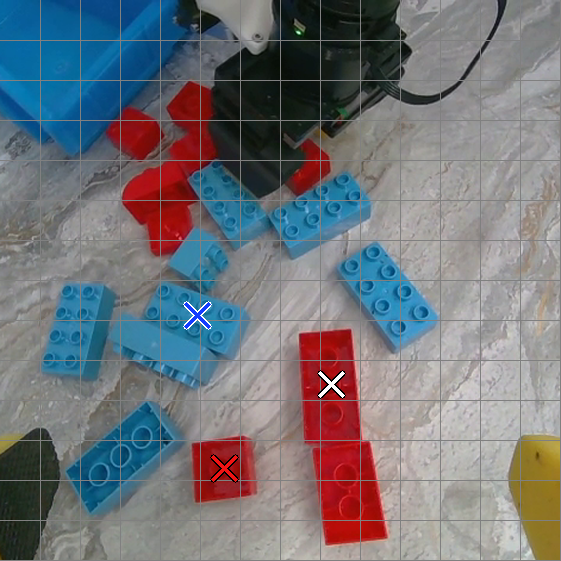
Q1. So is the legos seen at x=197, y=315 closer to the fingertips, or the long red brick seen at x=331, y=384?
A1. the long red brick

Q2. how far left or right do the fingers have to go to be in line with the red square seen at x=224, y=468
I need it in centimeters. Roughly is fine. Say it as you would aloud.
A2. three centimetres to the left

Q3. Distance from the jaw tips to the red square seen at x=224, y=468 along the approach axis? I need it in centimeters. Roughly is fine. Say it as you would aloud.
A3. twelve centimetres

